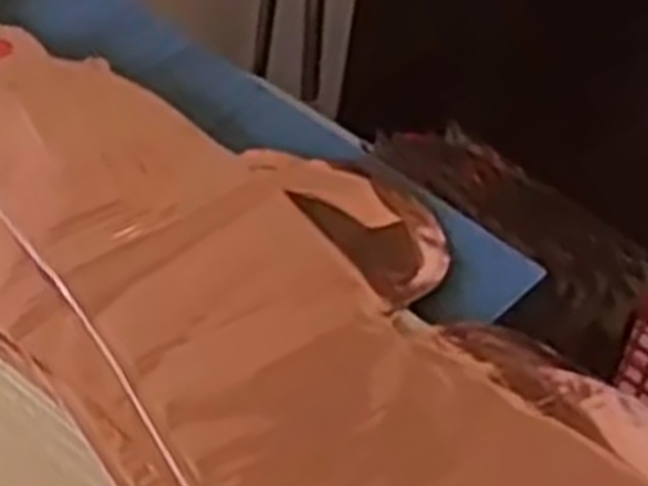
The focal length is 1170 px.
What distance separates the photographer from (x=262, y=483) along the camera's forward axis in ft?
1.58

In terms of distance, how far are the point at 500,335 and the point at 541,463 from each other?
8.0 cm

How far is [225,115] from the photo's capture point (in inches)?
26.69

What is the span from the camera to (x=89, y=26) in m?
0.68

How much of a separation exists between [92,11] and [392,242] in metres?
0.24

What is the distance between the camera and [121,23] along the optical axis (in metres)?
0.68

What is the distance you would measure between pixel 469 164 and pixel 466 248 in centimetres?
32.9

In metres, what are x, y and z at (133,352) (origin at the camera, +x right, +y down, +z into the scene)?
(-0.086, 0.049, 0.519)

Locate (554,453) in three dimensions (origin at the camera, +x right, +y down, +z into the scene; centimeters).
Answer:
(9.7, 9.1, 51.3)

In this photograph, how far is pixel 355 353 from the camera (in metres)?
0.53

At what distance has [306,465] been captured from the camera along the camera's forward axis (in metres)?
0.49

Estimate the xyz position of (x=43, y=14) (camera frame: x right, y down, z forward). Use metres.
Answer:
(-0.166, -0.135, 0.677)

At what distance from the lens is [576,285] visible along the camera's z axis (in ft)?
2.88

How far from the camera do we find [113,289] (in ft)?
1.77

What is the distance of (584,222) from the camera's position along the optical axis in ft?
2.94
